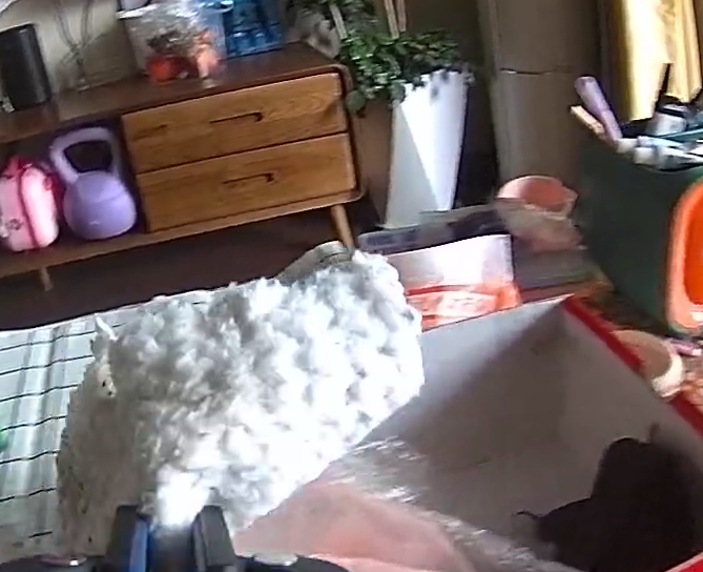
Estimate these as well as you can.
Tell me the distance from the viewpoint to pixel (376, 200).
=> 187.0 cm
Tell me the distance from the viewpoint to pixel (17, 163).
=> 167.1 cm
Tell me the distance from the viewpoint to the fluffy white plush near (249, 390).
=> 15.2 cm
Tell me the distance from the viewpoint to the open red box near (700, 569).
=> 26.2 cm
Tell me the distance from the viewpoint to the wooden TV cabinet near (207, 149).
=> 166.8 cm
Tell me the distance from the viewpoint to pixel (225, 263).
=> 187.1 cm
